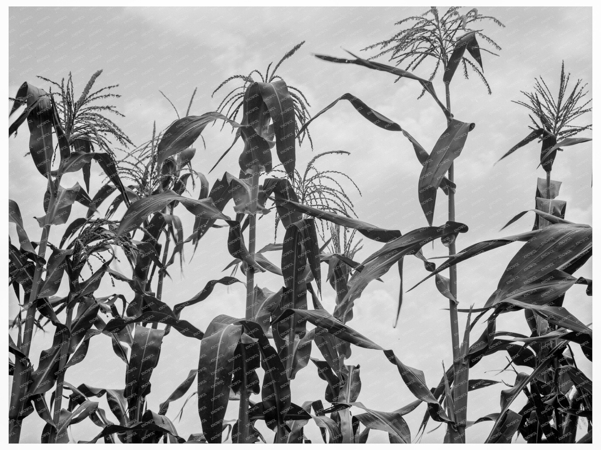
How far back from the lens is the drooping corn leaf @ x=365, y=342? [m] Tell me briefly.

It's about 2.24 m away.

